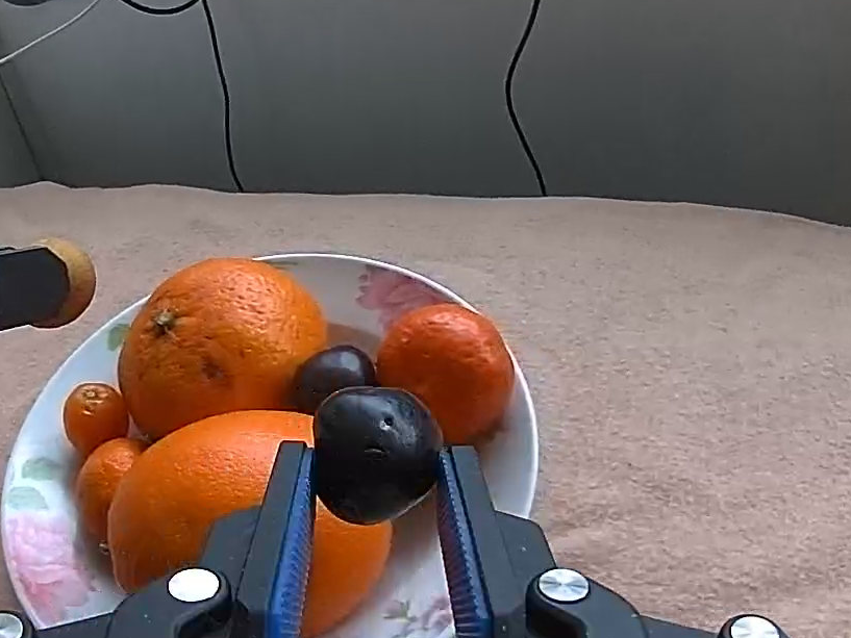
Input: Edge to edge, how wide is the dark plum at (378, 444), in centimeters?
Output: I'd put it at 2 centimeters.
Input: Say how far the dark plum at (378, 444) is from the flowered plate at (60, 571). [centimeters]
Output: Straight line: 13 centimeters.
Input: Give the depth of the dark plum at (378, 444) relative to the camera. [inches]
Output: 5 inches, roughly.
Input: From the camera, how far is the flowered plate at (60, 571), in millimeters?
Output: The camera is 172 millimeters from the flowered plate at (60, 571).
